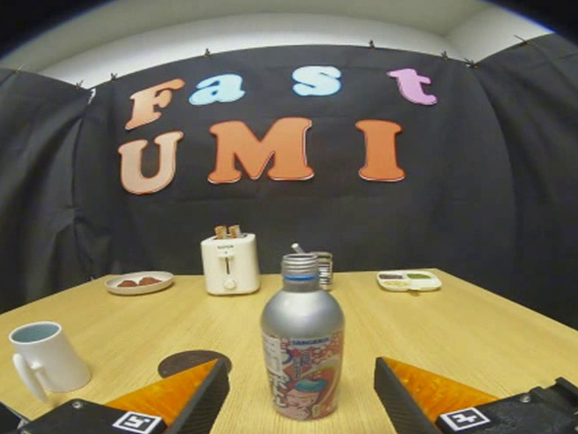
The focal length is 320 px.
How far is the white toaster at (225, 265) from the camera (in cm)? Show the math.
Physical span ≈ 11.2 cm
Edges: (202, 268), (258, 262)
Span in the image = √((258 - 202)² + (268 - 262)²) = 56 px
Depth = focal length × physical span / span in the image = 320 × 11.2 / 56 = 64.0 cm
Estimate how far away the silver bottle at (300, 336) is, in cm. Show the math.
Physical span ≈ 4.8 cm
Edges: (261, 336), (343, 336)
Span in the image = 343 - 261 = 82 px
Depth = focal length × physical span / span in the image = 320 × 4.8 / 82 = 18.7 cm
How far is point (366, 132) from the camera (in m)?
0.871
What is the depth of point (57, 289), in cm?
104.9
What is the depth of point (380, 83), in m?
0.824
